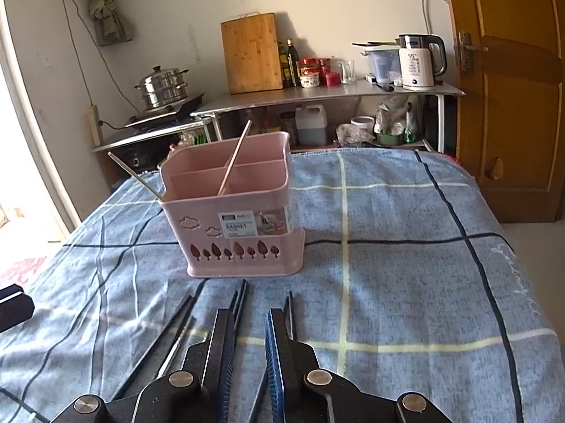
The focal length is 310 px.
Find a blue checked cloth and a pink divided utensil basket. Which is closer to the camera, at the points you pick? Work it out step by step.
Blue checked cloth: pixel (414, 295), depth ≈ 27.6 cm
Pink divided utensil basket: pixel (244, 232), depth ≈ 33.4 cm
Depths: 27.6 < 33.4
Answer: blue checked cloth
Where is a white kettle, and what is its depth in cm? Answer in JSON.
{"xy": [417, 58], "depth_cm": 90.4}
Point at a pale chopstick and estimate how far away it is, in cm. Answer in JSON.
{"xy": [230, 164], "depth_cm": 33.3}
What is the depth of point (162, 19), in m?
1.429
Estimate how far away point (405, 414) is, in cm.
5.7
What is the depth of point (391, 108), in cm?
121.9
